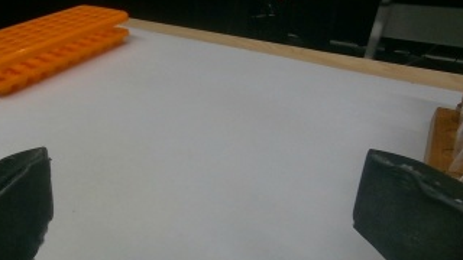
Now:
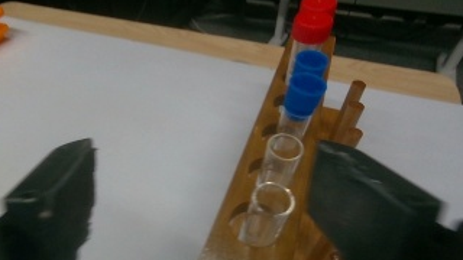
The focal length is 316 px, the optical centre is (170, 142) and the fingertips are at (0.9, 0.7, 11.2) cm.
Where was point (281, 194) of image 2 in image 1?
out of view
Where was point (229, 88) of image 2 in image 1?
[369, 98]
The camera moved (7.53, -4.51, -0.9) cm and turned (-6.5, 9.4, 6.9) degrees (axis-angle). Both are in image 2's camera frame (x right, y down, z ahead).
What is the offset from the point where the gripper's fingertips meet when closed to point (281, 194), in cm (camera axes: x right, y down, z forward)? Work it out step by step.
Same point in image 1: out of view, so can't triangulate
Depth by eye ≈ 12.5 cm
Right of the camera = (x - centre x) * depth / focal length = (281 - 170) * 12.5 / 316 = 4.4 cm
Down from the camera = (y - centre y) * depth / focal length = (194 - 142) * 12.5 / 316 = 2.1 cm
Offset = (right, down, depth) - fingertips = (4.4, 2.1, 12.5) - (0.9, 0.7, 11.2) = (3.5, 1.4, 1.3) cm
Between the fingers? maybe
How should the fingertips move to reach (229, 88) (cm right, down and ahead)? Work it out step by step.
Same point in image 1: (369, 98)
Lens distortion: small
Corrected for the turn = (369, 98) rotated by (6.5, -9.4, -6.9) degrees = (299, 46)
Parallax in x = 299 - 229 = 70 px
Pixels from centre = 299 - 170 = 129 px
Depth = (focal length * move right - pixels from centre * move ahead) / parallax = (316 * 7.53 - 129 * (-0.9)) / 70 = (2379.48 - (-116.1)) / 70 = 2495.58 / 70 = 35.7 cm
Right of the camera = (x - centre x) * depth / focal length = (229 - 170) * 35.7 / 316 = 6.7 cm
Down from the camera = (y - centre y) * depth / focal length = (88 - 142) * 35.7 / 316 = -6.1 cm
Offset = (right, down, depth) - fingertips = (6.7, -6.1, 35.7) - (0.9, 0.7, 11.2) = (5.8, -6.8, 24.5) cm
Between the fingers? no
